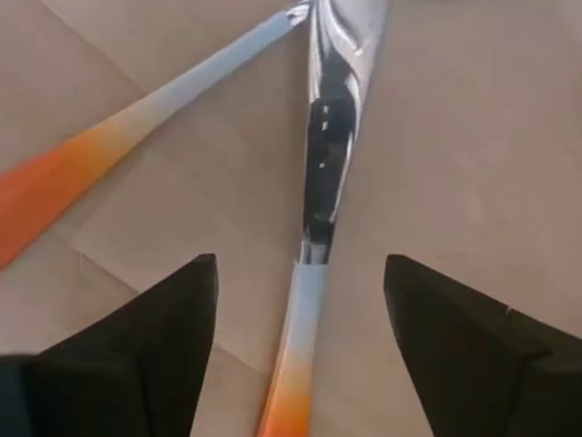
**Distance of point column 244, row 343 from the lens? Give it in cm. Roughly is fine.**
Roughly 13 centimetres

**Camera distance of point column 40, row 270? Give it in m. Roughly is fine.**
Roughly 0.11 metres

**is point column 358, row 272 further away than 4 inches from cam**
Yep

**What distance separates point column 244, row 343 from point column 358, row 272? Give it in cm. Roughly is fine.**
Roughly 4 centimetres

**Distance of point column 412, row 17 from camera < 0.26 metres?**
Yep

